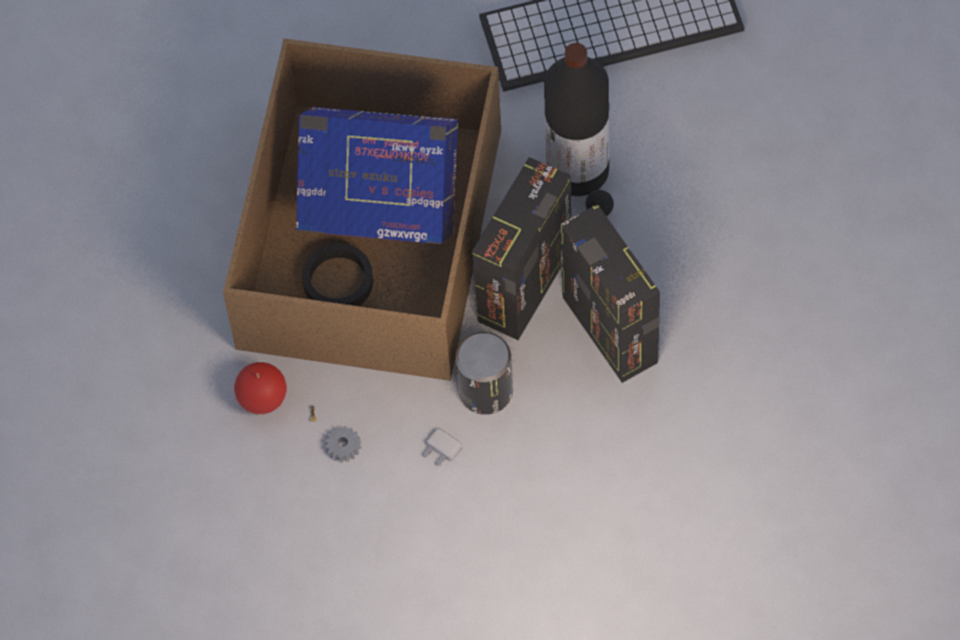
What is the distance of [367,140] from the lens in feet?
14.917

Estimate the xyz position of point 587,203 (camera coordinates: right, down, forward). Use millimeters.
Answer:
(149, -161, 4687)

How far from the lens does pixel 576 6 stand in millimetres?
4849

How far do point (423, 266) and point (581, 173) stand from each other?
25.3 cm

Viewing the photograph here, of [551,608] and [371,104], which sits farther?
[371,104]

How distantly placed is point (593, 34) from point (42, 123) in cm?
79.4

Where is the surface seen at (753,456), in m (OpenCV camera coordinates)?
(0.366, 0.183, 4.535)

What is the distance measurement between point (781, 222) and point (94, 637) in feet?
3.628

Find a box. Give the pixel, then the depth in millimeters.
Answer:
(521,248), 4453 millimeters

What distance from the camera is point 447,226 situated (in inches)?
180.16

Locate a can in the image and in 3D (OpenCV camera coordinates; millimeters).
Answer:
[484, 373], at (6, 71, 4483)

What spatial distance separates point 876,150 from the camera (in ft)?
15.563

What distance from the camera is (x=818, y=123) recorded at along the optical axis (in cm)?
476.7

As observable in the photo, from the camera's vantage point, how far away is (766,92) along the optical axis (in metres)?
4.793

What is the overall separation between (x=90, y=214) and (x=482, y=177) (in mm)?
561

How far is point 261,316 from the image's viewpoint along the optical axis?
14.856ft

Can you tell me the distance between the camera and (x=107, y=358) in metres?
4.636

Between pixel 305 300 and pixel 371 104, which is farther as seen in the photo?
pixel 371 104
